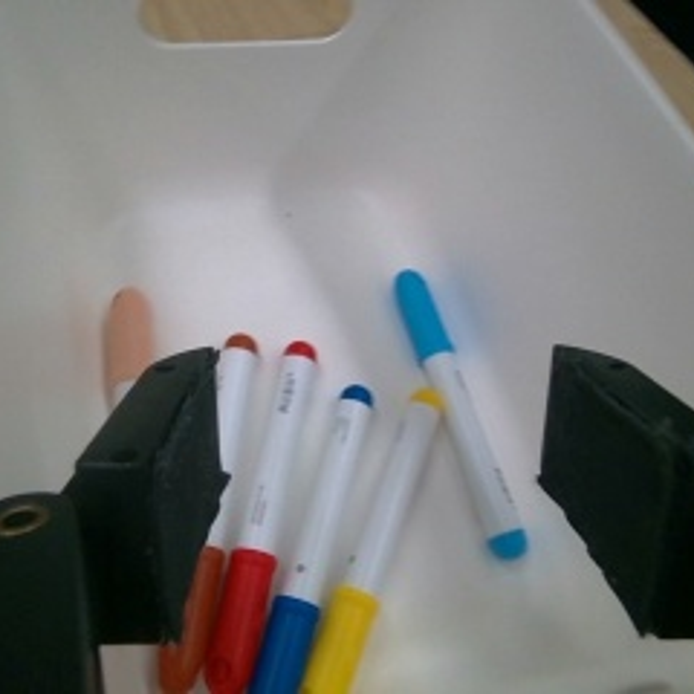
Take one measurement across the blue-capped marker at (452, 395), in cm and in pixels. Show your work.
Actual size: about 13.1 cm
Endpoints: (405, 270), (513, 557)
Size in pixels = sqrt((513 - 405)^2 + (557 - 270)^2) = 307 px
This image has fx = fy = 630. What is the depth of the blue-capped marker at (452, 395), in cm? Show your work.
Depth = focal length * actual size / size in pixels = 630 * 13.1 / 307 = 26.9 cm
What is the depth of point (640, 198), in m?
0.189
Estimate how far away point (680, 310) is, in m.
0.183
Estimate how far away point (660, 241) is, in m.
0.185
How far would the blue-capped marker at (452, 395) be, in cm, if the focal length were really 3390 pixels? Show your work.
Depth = focal length * actual size / size in pixels = 3390 * 13.1 / 307 = 144.7 cm
